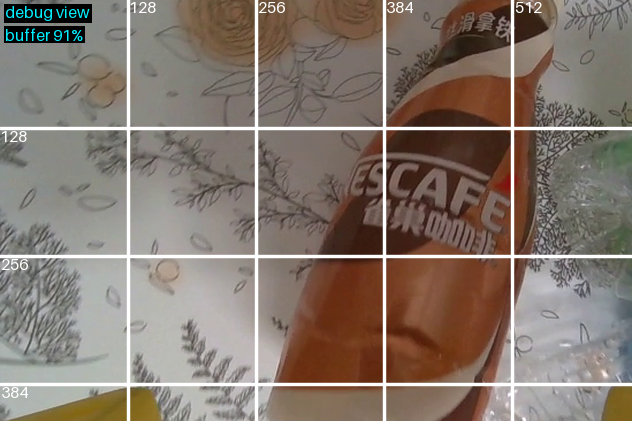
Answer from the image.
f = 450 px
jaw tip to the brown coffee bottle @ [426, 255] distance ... 35 mm
